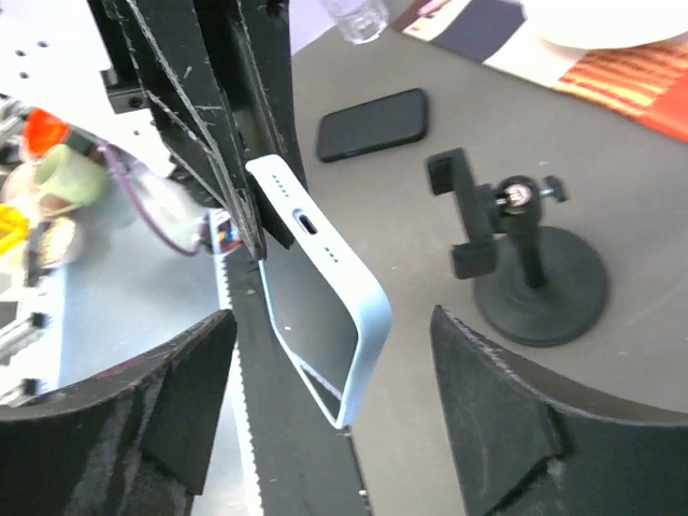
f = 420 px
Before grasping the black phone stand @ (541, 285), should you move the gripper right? yes
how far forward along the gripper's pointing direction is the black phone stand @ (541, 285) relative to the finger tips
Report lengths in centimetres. The remaining forward travel before the fingers are even with the black phone stand @ (541, 285) is 14 centimetres.
